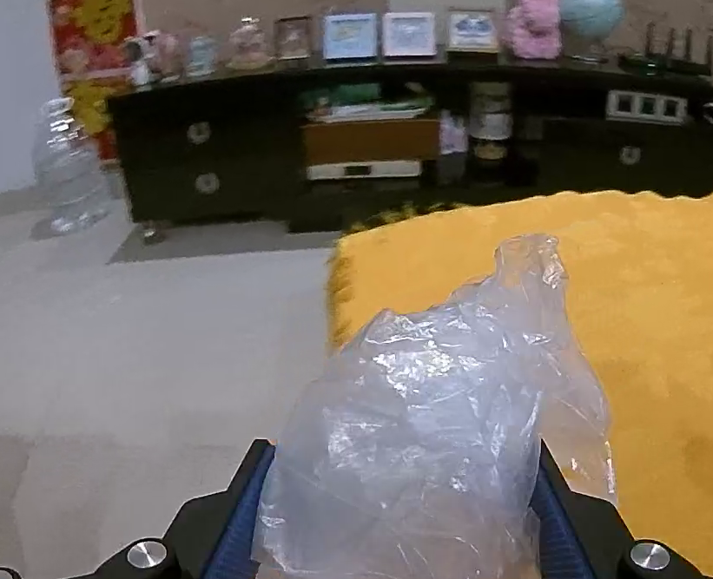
Measured from the camera, is the spot at <660, 304> farther than the spot at <195, 483>?
1. Yes
2. No
2
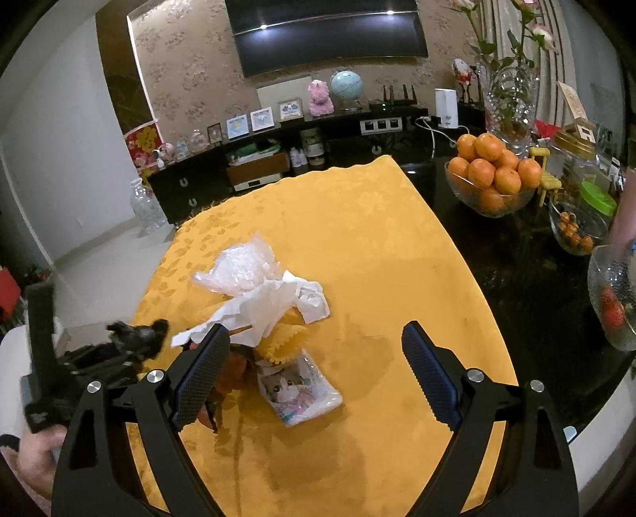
Measured from the camera, is the spot at <468, 261> farther than the spot at <369, 104>?
1. No
2. Yes
1
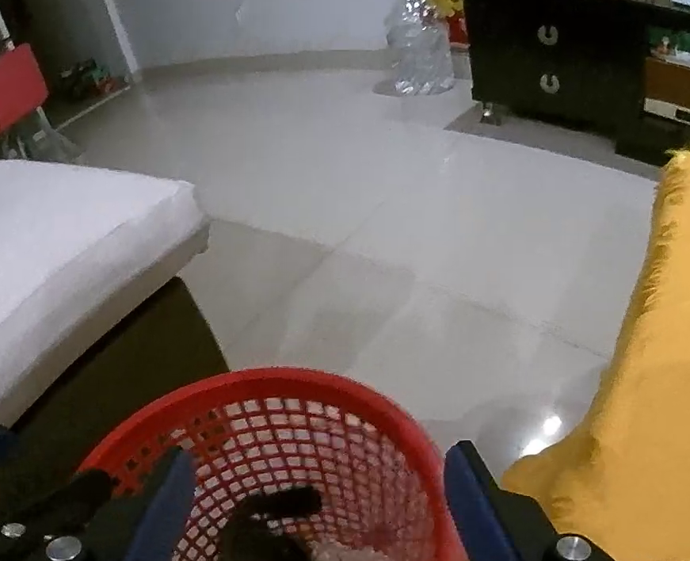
Measured from the camera, is the spot at <98, 440> farther than the spot at <493, 234>?
1. No
2. Yes
1
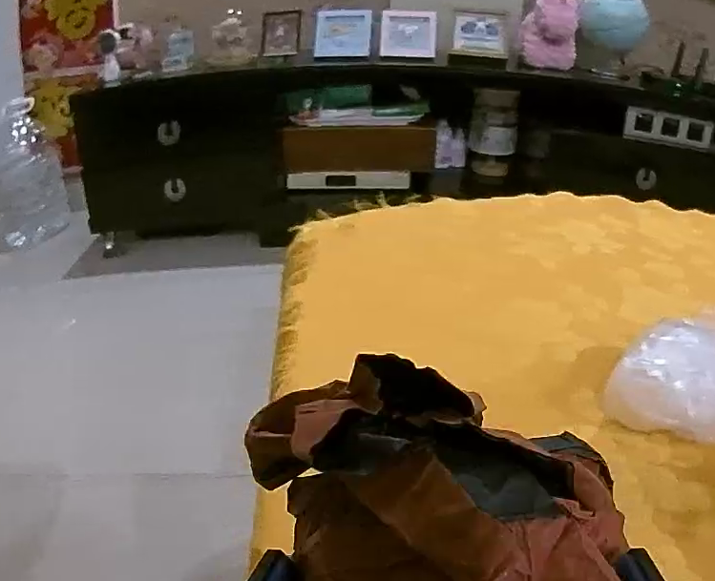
Measured from the camera, is the spot at <577, 341> farther than the spot at <631, 139>?
1. No
2. Yes
1
